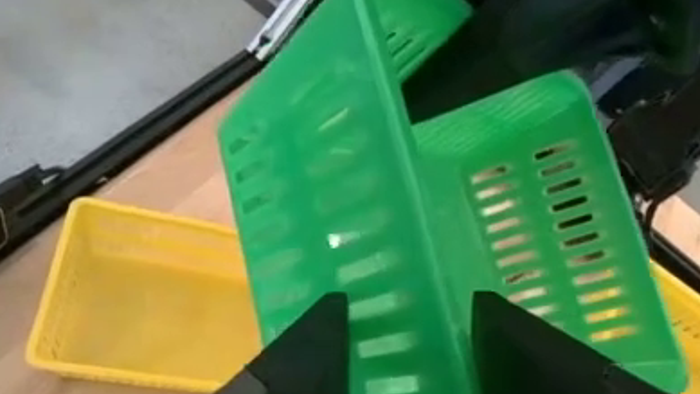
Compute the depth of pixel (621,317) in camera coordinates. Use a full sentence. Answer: Seen from the camera, pixel (621,317) lies at a depth of 186 mm.
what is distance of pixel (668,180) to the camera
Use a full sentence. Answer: Measured from the camera, pixel (668,180) is 595 mm away.
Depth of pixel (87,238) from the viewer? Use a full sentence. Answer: The range from the camera to pixel (87,238) is 397 mm.
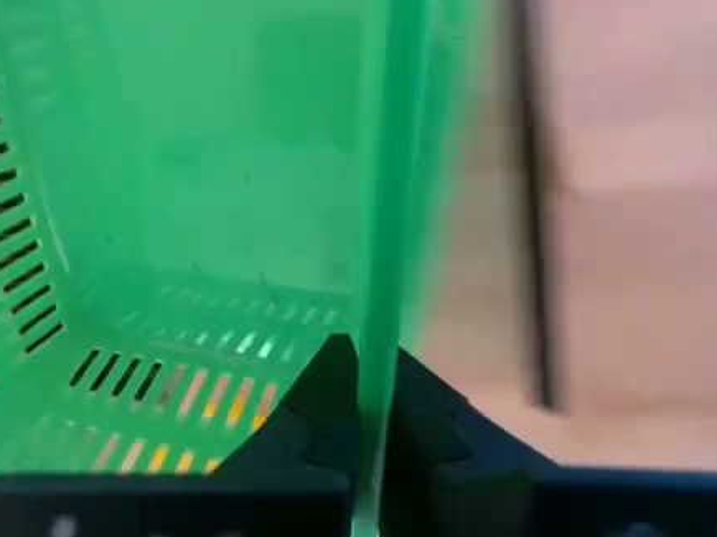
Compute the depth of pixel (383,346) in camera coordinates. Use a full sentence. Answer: Seen from the camera, pixel (383,346) lies at a depth of 79 mm.
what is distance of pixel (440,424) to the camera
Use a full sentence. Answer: Measured from the camera, pixel (440,424) is 68 mm away.
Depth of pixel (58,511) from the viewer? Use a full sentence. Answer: The range from the camera to pixel (58,511) is 33 mm.
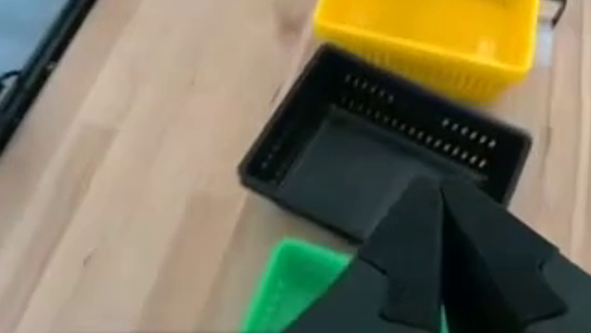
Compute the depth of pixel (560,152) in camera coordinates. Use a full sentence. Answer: Seen from the camera, pixel (560,152) lies at a depth of 599 mm.
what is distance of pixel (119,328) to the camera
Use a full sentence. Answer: Measured from the camera, pixel (119,328) is 552 mm away.
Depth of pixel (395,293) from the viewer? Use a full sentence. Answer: The range from the camera to pixel (395,293) is 65 mm.
